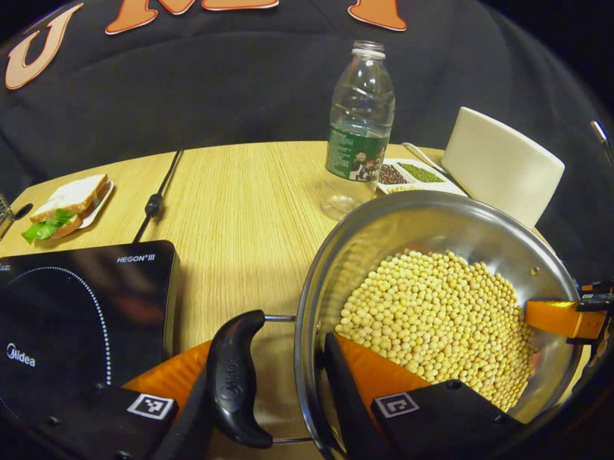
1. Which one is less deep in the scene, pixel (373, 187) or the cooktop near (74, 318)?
The cooktop near (74, 318)
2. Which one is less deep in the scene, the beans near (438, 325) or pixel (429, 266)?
The beans near (438, 325)
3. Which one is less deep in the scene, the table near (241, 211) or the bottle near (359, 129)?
The bottle
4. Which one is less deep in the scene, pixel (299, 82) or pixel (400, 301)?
Pixel (400, 301)
